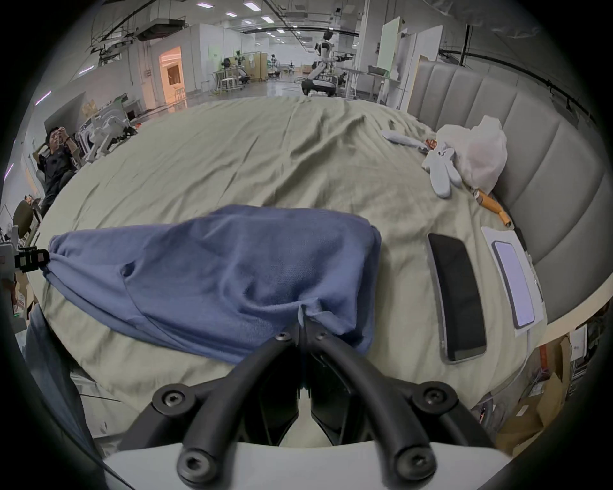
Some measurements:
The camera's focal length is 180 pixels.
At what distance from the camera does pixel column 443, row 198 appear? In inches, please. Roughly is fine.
It's 11 in away.

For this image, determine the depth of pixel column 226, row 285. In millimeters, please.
149 mm.

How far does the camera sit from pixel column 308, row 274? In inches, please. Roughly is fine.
Somewhere near 6 in.

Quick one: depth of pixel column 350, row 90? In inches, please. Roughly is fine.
Approximately 119 in.

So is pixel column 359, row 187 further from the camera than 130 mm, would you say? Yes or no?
Yes

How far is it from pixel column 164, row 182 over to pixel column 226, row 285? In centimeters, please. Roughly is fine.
Close to 26 cm.

